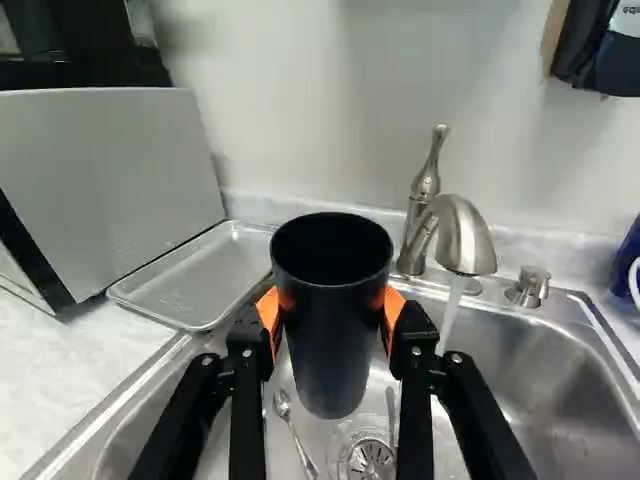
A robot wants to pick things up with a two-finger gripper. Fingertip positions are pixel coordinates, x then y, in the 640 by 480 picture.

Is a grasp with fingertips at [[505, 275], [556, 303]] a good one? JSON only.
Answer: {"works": false, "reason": "blocked"}

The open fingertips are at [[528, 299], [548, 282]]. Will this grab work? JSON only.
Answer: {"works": true}

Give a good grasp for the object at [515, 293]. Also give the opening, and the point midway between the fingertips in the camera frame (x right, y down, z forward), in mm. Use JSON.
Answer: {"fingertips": [[500, 278], [559, 295]], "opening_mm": 85, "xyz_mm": [338, 61, 399]}

